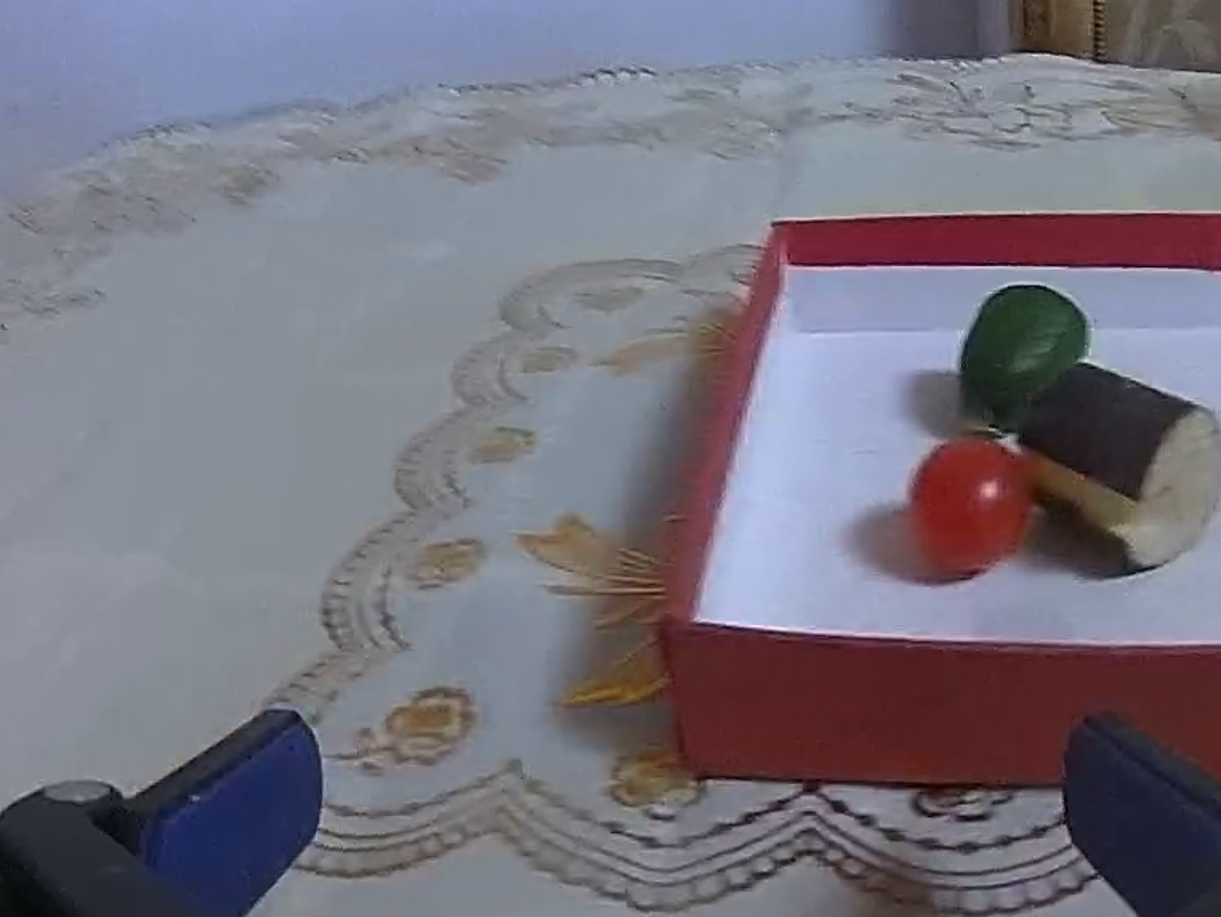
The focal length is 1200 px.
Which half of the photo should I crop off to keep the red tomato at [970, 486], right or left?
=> left
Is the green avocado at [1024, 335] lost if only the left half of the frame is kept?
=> yes
